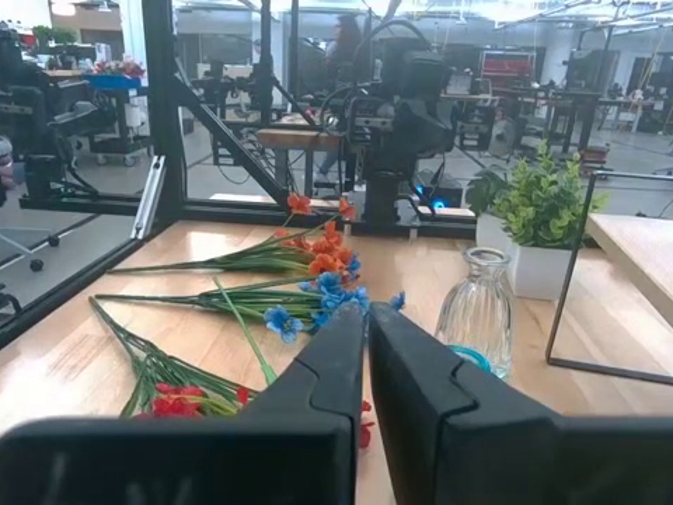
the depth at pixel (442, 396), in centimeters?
6 centimeters

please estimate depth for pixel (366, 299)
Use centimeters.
44 centimeters

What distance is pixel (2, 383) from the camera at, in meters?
0.36 meters

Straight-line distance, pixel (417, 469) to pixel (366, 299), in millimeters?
365 millimeters

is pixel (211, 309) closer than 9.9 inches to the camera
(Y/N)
N

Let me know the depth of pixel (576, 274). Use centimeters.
62 centimeters

